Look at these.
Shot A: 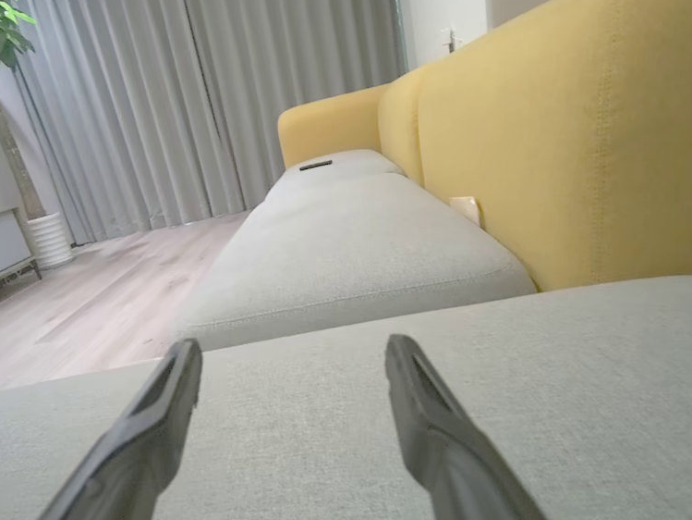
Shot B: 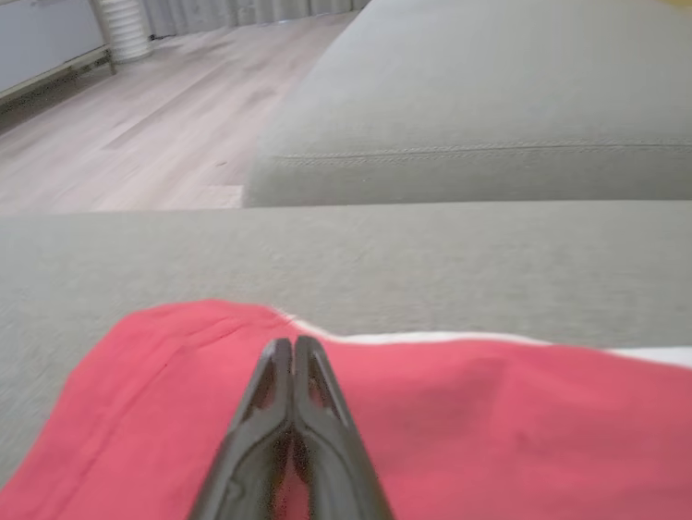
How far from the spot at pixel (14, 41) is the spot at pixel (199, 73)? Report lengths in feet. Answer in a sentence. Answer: Taking depth into account, the spot at pixel (199, 73) and the spot at pixel (14, 41) are 2.8 feet apart.
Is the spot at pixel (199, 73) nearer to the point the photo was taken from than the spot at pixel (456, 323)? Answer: no
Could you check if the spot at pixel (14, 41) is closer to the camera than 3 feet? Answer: no
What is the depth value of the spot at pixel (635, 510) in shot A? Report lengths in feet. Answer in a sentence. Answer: The depth of the spot at pixel (635, 510) in shot A is 0.7 feet.
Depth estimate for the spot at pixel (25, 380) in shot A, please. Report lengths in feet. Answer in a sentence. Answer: The spot at pixel (25, 380) in shot A has a depth from the camera of 4.4 feet.
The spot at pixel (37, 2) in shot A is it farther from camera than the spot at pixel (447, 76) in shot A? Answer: yes
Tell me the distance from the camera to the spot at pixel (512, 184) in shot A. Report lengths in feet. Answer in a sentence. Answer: The camera depth at the spot at pixel (512, 184) in shot A is 2.6 feet.
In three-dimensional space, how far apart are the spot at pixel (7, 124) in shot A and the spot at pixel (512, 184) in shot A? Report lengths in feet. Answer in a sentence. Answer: A string stretched from the spot at pixel (7, 124) in shot A to the spot at pixel (512, 184) in shot A would measure 11.4 feet.
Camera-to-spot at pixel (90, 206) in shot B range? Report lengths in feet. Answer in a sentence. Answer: Measured from the camera, the spot at pixel (90, 206) in shot B is 4.0 feet away.
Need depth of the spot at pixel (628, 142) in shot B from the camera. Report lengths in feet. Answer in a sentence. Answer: In camera coordinates, the spot at pixel (628, 142) in shot B has a depth of 1.4 feet.
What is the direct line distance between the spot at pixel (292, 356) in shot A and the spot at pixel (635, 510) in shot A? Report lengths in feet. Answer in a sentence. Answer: The direct distance between the spot at pixel (292, 356) in shot A and the spot at pixel (635, 510) in shot A works out to 0.9 feet.
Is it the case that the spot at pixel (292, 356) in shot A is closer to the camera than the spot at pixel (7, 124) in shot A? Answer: yes
